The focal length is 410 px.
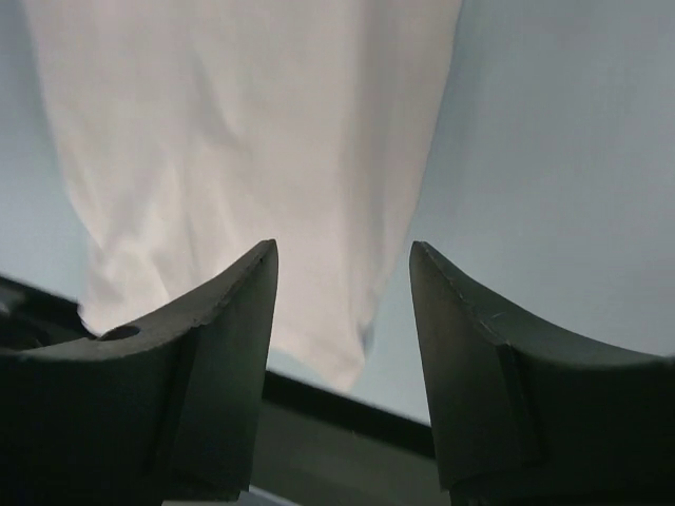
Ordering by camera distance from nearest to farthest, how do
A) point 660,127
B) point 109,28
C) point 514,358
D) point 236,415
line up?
point 514,358 < point 236,415 < point 660,127 < point 109,28

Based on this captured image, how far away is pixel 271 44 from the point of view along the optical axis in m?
0.189

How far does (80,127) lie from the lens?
0.237 meters

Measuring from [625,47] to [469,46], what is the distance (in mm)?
56

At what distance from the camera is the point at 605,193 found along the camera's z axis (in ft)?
0.544

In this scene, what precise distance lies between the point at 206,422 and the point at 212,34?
0.186 metres

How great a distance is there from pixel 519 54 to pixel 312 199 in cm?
10.9

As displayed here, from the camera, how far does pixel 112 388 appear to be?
0.049 m

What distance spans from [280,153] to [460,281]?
133 millimetres

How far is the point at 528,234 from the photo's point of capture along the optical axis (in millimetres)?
180

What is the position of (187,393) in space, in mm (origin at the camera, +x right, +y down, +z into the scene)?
(-25, 23, 67)

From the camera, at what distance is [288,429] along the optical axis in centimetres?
26.0

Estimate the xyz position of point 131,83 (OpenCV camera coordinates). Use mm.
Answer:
(-112, -92, 218)

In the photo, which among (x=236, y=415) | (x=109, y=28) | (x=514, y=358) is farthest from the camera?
(x=109, y=28)

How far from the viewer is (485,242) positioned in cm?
18.7

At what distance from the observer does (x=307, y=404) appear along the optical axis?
0.820ft

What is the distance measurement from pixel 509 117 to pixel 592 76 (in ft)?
0.104

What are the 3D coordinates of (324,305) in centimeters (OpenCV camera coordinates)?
(-1.0, 2.7, 22.3)

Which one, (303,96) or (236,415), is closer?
(236,415)

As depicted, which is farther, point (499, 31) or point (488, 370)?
point (499, 31)

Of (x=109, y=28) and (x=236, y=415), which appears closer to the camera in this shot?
(x=236, y=415)

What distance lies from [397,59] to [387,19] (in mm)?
16

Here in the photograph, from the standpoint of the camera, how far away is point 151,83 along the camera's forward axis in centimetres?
21.4
